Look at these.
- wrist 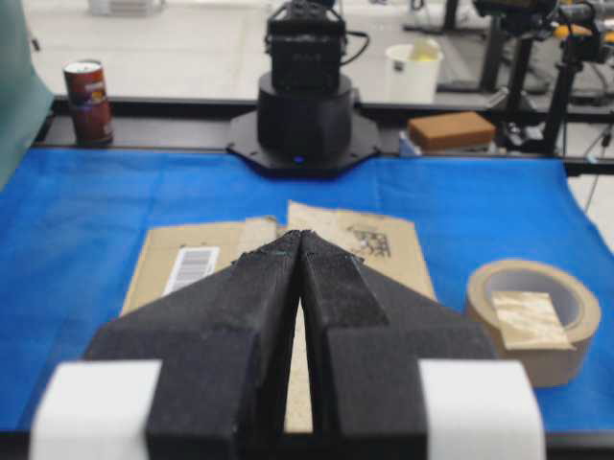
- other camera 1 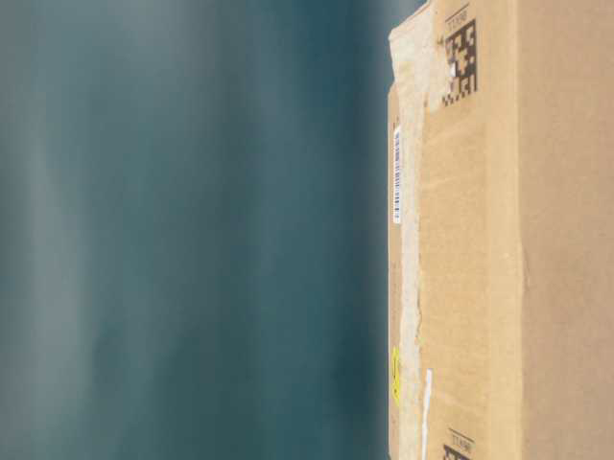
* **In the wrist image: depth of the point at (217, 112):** 94.3 centimetres
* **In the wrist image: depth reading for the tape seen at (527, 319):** 48.0 centimetres
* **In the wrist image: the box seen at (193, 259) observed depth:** 43.9 centimetres
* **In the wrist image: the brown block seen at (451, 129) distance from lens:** 83.1 centimetres
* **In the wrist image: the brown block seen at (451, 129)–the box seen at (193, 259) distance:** 50.9 centimetres
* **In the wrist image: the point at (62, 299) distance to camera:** 56.3 centimetres
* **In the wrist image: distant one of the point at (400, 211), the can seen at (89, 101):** the can seen at (89, 101)
